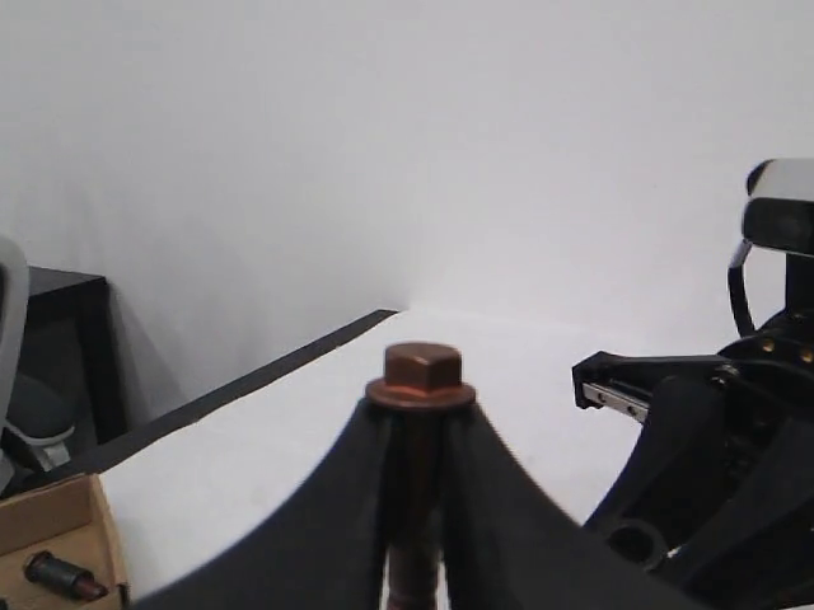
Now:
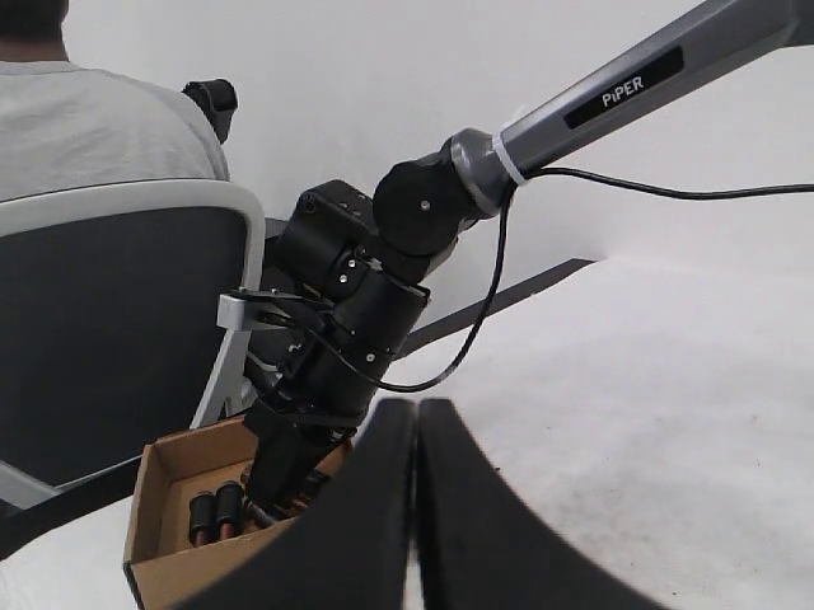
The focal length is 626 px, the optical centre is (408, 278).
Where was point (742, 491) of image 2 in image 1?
hidden
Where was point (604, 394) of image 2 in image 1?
hidden
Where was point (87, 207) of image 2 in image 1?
out of view
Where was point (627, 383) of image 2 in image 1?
hidden
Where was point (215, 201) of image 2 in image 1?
out of view
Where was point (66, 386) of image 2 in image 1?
out of view
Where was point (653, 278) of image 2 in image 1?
[447, 324]
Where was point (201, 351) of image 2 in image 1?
out of view
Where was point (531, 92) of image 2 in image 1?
[330, 145]
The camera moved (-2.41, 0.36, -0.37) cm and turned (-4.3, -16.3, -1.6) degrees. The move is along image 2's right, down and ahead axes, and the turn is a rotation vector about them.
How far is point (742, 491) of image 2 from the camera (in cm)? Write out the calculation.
Match in image 1: hidden, so can't triangulate
Depth ≈ 42.1 cm
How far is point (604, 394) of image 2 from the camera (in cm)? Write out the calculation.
Match in image 1: hidden, so can't triangulate
Depth ≈ 56.6 cm
